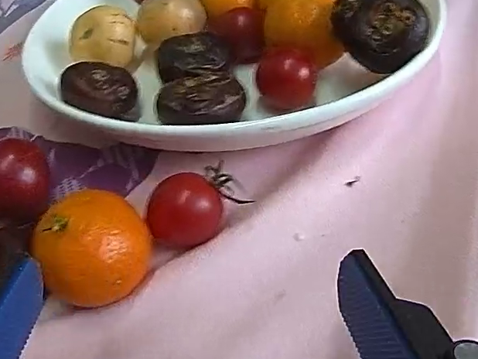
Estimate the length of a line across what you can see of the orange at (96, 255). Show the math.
Physical span ≈ 4.3 cm
Opposite edges: (68, 194), (117, 301)
Span in the image = √((117 - 68)² + (301 - 194)²) = 118 px
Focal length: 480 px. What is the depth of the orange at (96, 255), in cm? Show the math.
Depth = focal length · physical span / span in the image = 480 · 4.3 / 118 = 17.5 cm
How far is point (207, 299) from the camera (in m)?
0.170
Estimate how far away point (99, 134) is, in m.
0.259
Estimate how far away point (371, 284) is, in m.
0.097
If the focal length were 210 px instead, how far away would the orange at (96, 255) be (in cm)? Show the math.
Depth = focal length · physical span / span in the image = 210 · 4.3 / 118 = 7.7 cm
